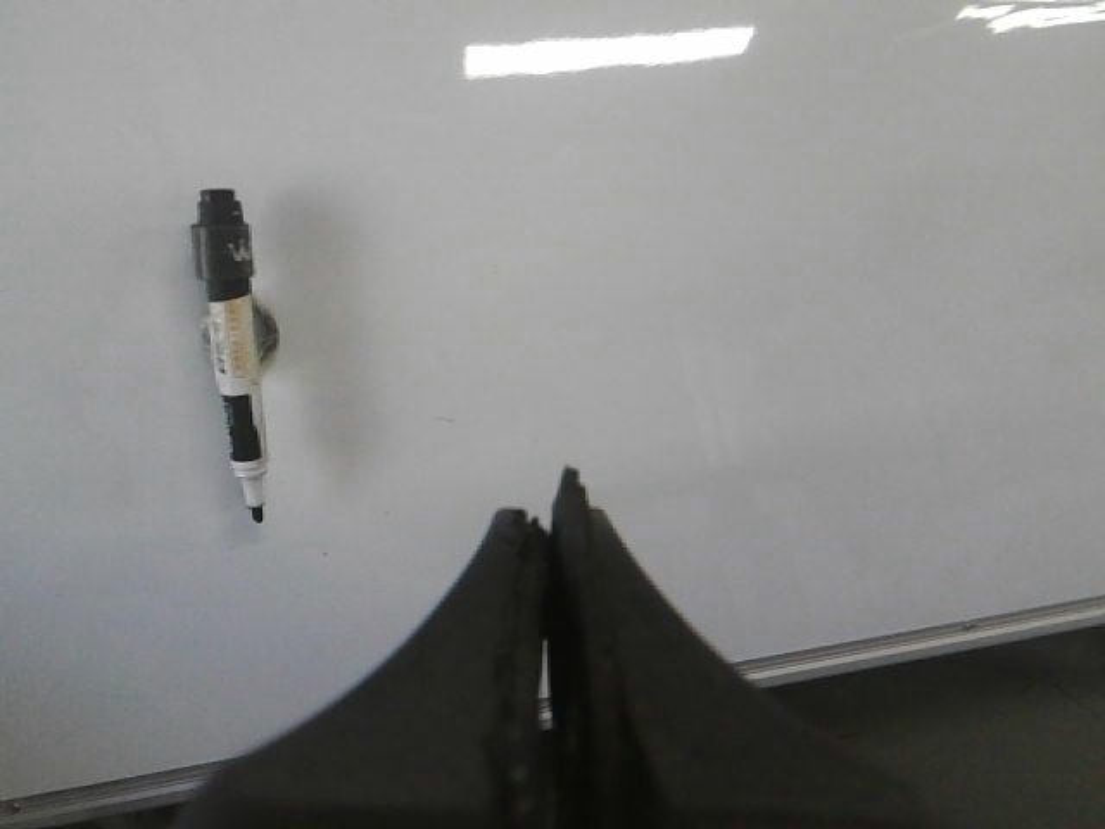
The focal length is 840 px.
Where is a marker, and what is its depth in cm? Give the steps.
Pixel: (220, 234)
Endpoints: (215, 191), (254, 520)
Size in pixels = sqrt((254 - 215)^2 + (520 - 191)^2) = 331 px
Real size: about 13.7 cm
Depth = focal length * real size / size in pixels = 840 * 13.7 / 331 = 34.8 cm
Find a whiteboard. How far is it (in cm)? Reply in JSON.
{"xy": [781, 285], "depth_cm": 39.3}
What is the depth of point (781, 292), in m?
0.39
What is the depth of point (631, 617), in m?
0.09
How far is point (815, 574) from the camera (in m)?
0.44
